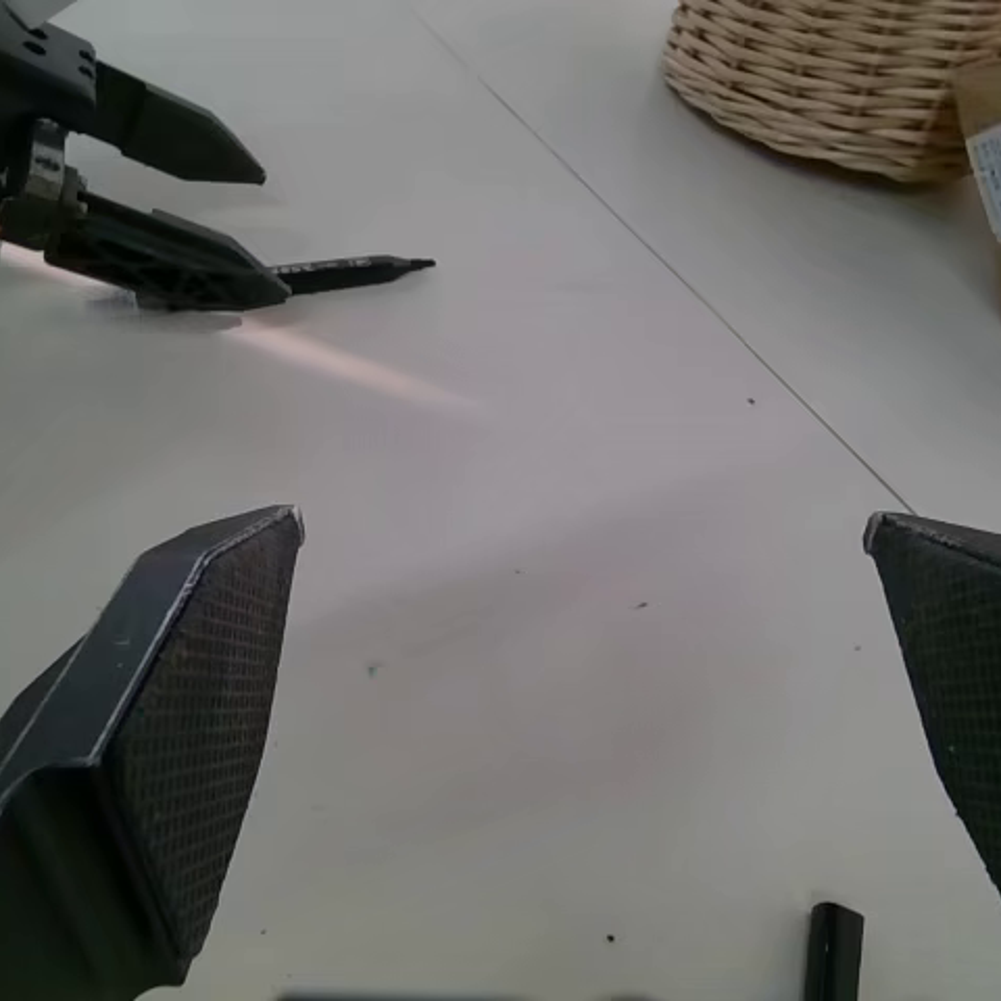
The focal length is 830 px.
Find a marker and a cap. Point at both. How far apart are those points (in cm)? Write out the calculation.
Marker: pixel (357, 270), depth ≈ 32.8 cm
Cap: pixel (831, 949), depth ≈ 19.0 cm
Offset in the image plane ≈ 23.6 cm
Depth offset = 32.8 - 19.0 = 13.8 cm
Distance = √(offset in the image plane² + depth offset²) = √(23.6² + 13.8²) = 27.3 cm
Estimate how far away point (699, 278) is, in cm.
37.3
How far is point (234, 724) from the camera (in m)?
0.079
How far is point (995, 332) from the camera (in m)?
0.385
